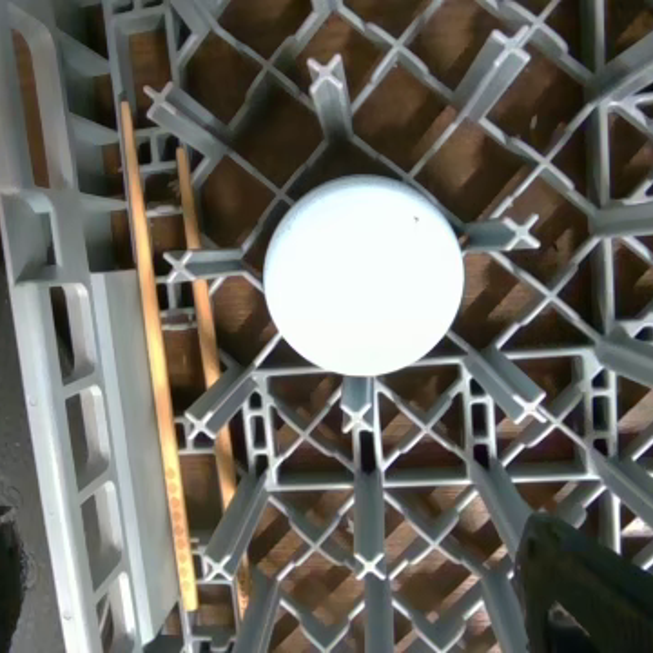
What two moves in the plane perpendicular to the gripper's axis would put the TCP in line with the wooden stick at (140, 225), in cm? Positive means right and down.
[-5.6, -0.1]
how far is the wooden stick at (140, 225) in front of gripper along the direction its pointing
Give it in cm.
18.9
